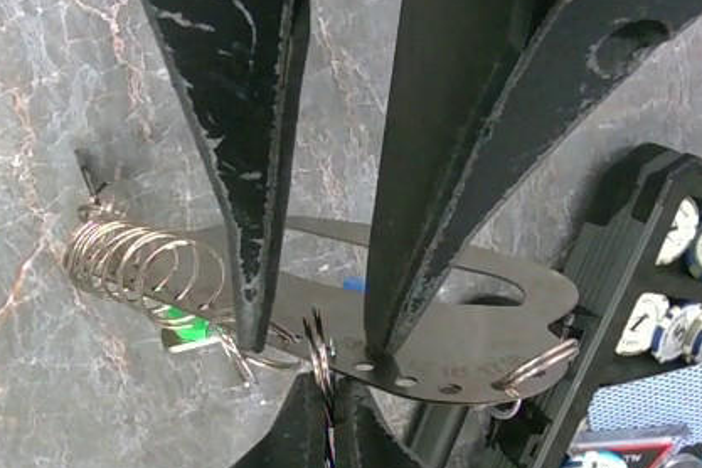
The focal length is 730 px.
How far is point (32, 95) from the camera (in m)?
0.293
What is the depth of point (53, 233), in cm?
31.7
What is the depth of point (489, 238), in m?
0.390
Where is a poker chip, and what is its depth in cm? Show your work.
Position in the image: (638, 335)
Edges: (630, 354), (656, 295)
Apparent size = √((656 − 630)² + (354 − 295)²) = 64 px
Physical size ≈ 3.5 cm
Depth = focal length × physical size / apparent size = 730 × 3.5 / 64 = 39.9 cm
